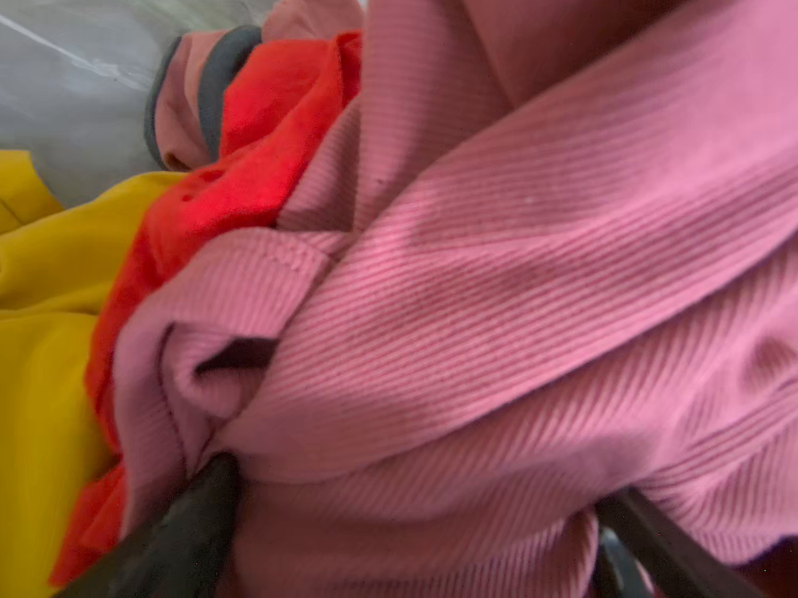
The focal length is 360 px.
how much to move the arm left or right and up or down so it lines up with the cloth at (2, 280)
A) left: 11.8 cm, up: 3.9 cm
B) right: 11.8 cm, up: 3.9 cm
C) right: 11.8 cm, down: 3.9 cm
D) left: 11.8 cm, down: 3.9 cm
A)
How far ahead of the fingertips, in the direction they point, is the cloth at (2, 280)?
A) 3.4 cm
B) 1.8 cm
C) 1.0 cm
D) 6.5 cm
A)
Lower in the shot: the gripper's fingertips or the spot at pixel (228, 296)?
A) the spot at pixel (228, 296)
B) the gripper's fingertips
B)
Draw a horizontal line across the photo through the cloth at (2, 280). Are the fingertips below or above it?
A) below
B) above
A)
